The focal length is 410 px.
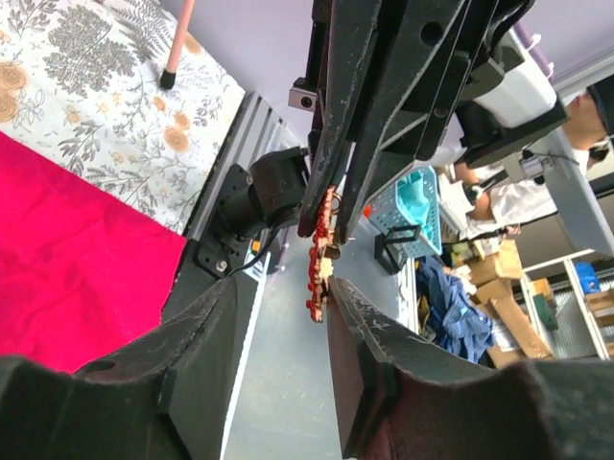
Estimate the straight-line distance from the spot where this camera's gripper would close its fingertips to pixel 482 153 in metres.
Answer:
0.298

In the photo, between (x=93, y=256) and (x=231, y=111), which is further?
(x=231, y=111)

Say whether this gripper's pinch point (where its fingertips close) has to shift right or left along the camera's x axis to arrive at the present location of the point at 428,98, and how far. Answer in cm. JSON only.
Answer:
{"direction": "right", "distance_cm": 6.1}

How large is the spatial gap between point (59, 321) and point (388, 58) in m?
0.354

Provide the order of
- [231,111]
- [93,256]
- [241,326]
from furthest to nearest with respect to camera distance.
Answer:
[231,111]
[241,326]
[93,256]

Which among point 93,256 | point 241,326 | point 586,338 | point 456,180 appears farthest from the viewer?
point 586,338

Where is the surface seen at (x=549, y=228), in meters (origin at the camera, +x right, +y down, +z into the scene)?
(2.314, -0.012, 4.017)

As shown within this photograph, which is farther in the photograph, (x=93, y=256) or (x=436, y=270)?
(x=436, y=270)

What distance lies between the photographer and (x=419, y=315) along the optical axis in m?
1.251

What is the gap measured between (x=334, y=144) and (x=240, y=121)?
0.596 m

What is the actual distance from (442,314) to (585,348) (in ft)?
11.043

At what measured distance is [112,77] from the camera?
20.44 inches

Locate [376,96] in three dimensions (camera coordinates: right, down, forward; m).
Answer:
(0.025, -0.048, 0.149)

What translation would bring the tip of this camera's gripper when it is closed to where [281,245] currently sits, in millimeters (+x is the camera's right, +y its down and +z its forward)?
(-33, 5, 508)

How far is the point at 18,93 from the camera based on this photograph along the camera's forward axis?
1.347 ft

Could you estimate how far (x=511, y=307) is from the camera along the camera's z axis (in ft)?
4.901

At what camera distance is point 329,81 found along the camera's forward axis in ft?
0.497

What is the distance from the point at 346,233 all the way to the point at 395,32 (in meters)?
0.075

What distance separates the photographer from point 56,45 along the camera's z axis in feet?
1.540

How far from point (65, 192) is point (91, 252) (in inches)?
2.67

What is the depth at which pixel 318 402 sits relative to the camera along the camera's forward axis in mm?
588

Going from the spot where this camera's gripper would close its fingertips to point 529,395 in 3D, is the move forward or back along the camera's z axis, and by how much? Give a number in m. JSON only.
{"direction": "back", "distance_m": 0.117}

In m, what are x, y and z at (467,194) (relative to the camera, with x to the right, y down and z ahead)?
(0.557, -0.124, 1.454)

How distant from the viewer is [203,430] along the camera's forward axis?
0.078 m

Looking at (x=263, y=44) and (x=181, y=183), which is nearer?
(x=181, y=183)

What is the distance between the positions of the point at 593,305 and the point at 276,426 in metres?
4.378

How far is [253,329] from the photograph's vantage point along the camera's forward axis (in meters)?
0.543
